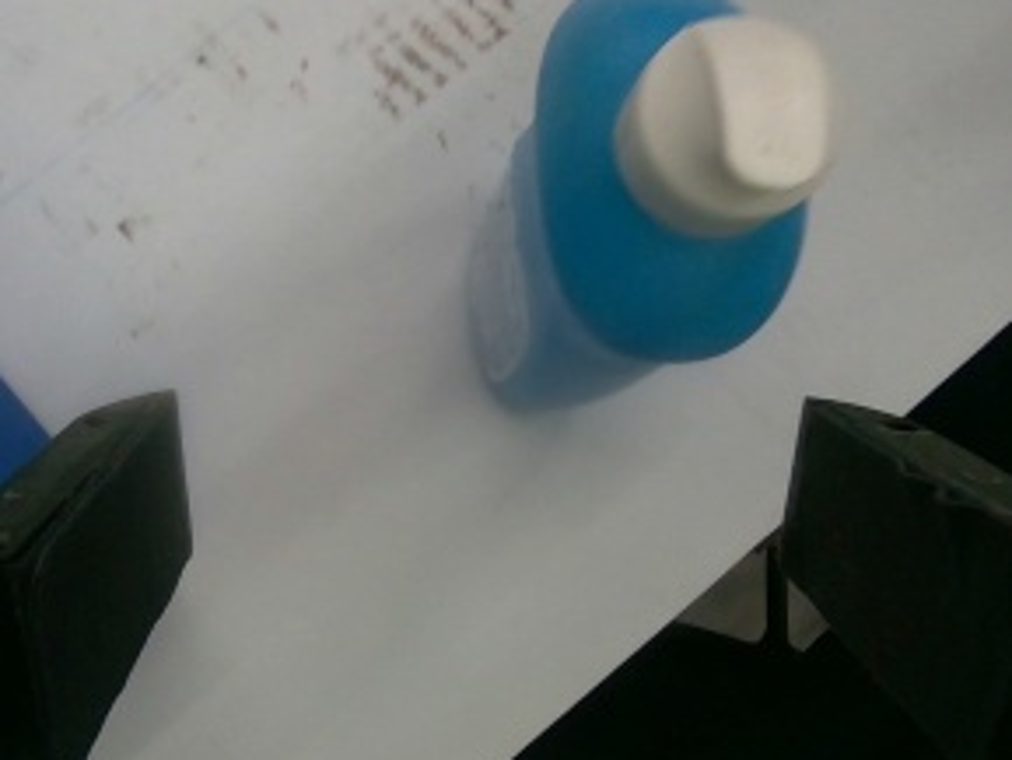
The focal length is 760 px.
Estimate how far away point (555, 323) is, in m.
0.170
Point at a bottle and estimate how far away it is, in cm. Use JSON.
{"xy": [635, 253], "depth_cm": 13.4}
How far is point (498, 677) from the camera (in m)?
0.294
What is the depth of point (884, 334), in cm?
30.6
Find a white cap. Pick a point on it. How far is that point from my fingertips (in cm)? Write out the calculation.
Where the fingertips would meet: pixel (475, 426), depth ≈ 11.2 cm
White cap: pixel (723, 138), depth ≈ 10.9 cm
Forward = object depth − fingertip depth = 10.9 − 11.2 = -0.3 cm
Right of the fingertips ≈ 3.5 cm
Down from the fingertips ≈ -4.2 cm
Straight-line distance = √(forward² + right² + down²) = √((-0.3)² + 3.5² + (-4.2)²) = 5.5 cm
